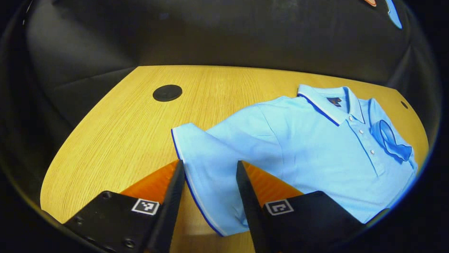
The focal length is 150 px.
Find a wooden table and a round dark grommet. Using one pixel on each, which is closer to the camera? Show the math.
Wooden table: pixel (121, 129), depth ≈ 19.1 cm
Round dark grommet: pixel (167, 92), depth ≈ 27.0 cm
Depths: 19.1 < 27.0
Closer to the camera: wooden table
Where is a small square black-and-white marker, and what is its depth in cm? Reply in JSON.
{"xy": [145, 206], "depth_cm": 6.1}
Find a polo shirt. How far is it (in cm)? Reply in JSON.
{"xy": [312, 153], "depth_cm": 15.6}
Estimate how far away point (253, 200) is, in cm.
7.9
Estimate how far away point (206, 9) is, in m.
0.26
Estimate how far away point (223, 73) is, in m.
0.34
